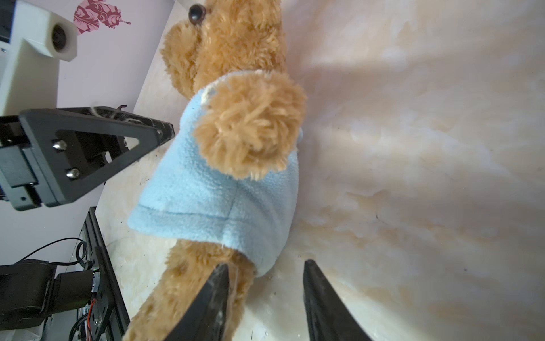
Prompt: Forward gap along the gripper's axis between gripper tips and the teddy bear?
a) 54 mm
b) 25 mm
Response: b

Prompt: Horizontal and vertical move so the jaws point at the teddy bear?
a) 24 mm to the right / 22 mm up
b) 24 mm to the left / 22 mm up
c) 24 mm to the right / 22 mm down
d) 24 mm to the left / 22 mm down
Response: b

